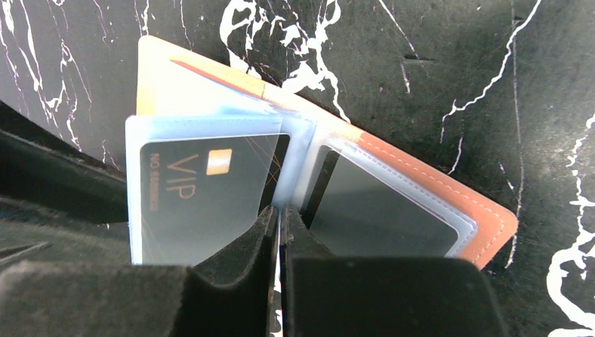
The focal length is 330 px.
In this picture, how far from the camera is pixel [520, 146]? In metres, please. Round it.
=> about 0.10 m
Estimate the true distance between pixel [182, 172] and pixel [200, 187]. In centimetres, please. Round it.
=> about 1 cm
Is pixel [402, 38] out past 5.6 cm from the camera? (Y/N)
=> Y
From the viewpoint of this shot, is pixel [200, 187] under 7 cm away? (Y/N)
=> N
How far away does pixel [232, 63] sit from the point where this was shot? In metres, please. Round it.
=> about 0.14 m
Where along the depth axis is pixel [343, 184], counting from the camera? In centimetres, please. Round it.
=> about 12 cm
